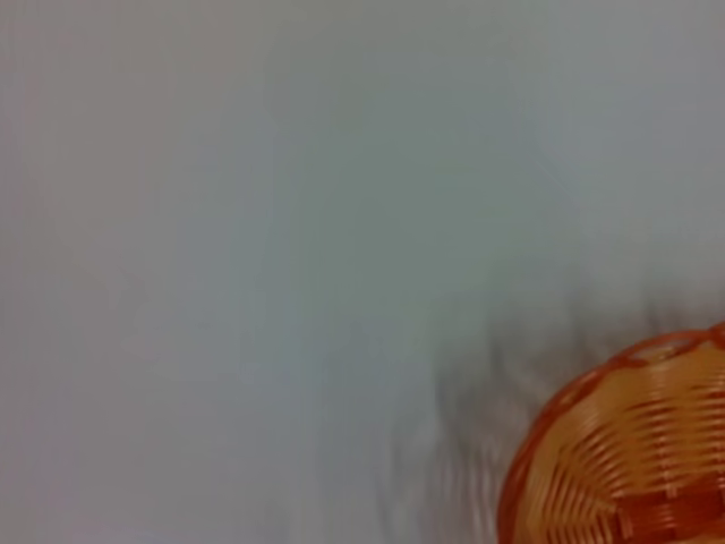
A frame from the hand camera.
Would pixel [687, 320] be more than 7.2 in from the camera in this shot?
Yes.
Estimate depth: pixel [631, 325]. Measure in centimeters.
The camera is 26.5 cm from pixel [631, 325].
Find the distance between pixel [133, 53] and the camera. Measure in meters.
Approximately 0.261 m.
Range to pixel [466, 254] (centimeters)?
Estimated at 26.3 cm.
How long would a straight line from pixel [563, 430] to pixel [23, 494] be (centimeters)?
~19.5 cm
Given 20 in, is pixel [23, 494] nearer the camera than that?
Yes.
